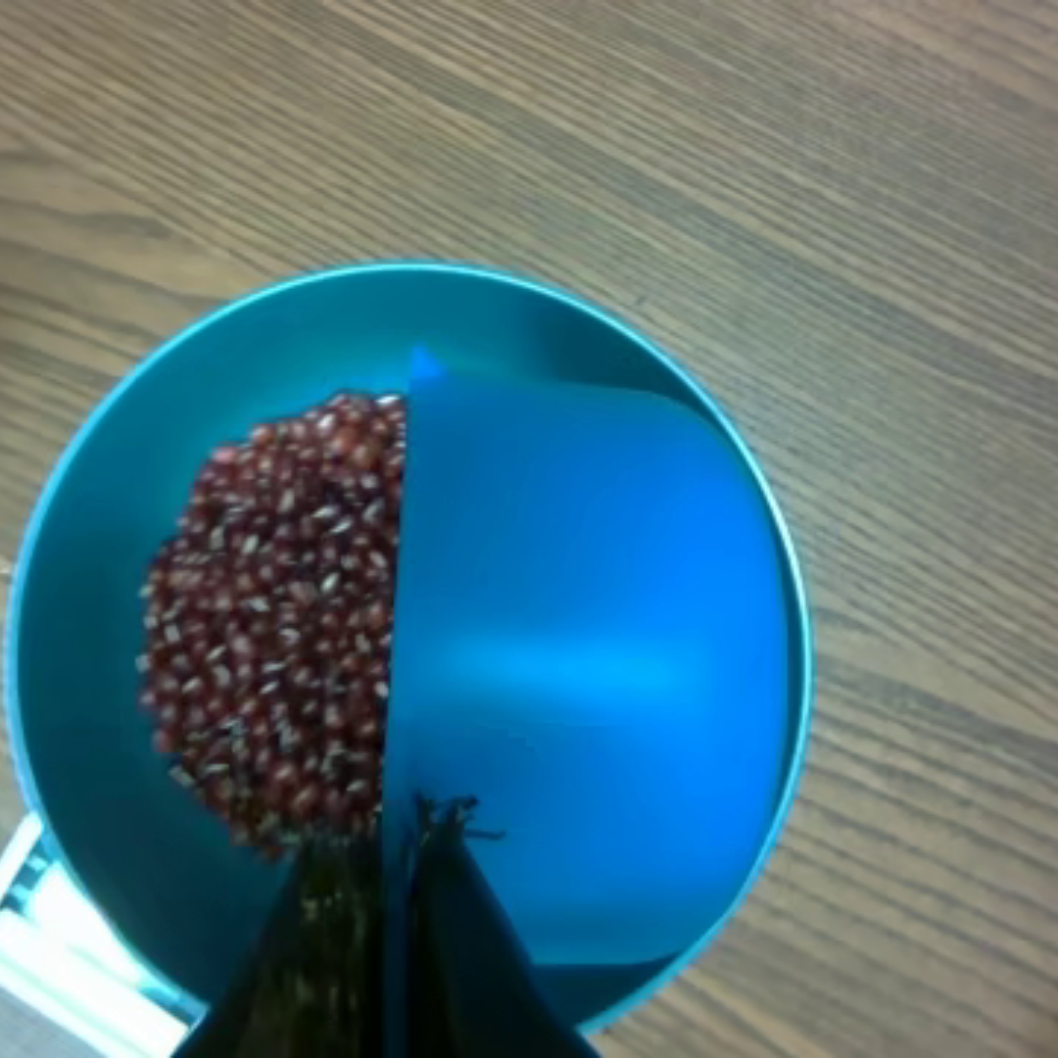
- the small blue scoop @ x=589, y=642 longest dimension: 71 mm
